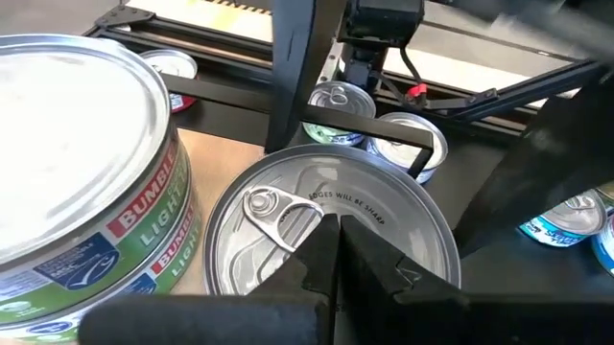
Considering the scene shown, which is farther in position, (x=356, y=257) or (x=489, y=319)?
(x=356, y=257)

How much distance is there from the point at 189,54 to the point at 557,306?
0.367 m

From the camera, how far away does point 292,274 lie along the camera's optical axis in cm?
6.5

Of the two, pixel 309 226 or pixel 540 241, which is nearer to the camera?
pixel 309 226

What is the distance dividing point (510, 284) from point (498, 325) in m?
0.253

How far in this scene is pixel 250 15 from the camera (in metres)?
0.377

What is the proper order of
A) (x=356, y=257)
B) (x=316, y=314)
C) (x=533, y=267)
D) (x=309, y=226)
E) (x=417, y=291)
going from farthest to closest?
(x=533, y=267)
(x=309, y=226)
(x=356, y=257)
(x=417, y=291)
(x=316, y=314)

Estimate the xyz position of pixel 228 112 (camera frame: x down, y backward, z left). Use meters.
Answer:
(-0.061, -0.301, 0.078)

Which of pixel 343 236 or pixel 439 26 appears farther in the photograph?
pixel 439 26

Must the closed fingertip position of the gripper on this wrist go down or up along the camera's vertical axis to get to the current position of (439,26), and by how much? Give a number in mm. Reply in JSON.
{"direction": "up", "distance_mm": 206}

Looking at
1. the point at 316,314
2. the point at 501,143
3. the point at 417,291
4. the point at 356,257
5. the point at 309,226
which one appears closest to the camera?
the point at 316,314

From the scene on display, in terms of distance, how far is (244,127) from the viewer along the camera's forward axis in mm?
293

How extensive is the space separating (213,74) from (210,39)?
0.170ft

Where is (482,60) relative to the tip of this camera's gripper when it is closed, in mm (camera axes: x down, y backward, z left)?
(-154, -252, -192)

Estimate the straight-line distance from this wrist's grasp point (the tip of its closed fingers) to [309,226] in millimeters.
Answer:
11

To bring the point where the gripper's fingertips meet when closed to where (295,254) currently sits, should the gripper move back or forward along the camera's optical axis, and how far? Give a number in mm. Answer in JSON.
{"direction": "back", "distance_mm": 34}

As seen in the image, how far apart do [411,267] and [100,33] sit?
382 millimetres

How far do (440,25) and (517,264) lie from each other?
0.968 ft

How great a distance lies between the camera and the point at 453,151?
0.299m

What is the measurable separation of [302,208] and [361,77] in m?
0.225

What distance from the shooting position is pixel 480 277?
23.9cm

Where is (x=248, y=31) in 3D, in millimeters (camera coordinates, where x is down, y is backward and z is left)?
(-169, -362, 71)

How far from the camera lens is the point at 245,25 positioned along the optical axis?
1.202 ft

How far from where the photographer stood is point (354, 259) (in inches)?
3.17

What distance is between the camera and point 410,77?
1.047 ft

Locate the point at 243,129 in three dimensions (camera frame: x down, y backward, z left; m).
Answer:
(-0.043, -0.291, 0.062)

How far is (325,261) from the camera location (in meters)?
0.071
